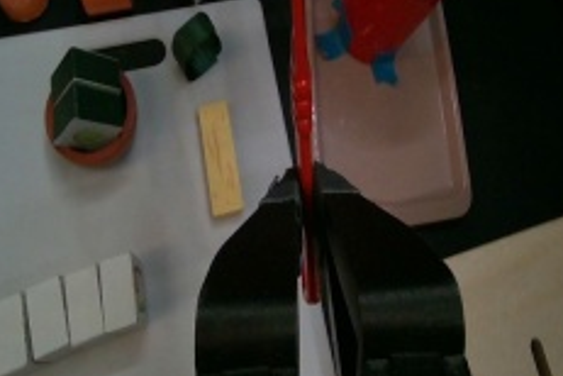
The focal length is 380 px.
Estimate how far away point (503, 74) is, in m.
0.402
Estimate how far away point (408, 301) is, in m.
0.072
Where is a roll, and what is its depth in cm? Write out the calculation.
Location: (62, 316)
Opposite edges: (27, 321), (63, 316)
Size in pixels = √((63 - 27)² + (321 - 316)²) = 36 px
Physical size ≈ 2.2 cm
Depth = focal length · physical size / size in pixels = 380 · 2.2 / 36 = 23.2 cm
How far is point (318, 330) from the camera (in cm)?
30.1
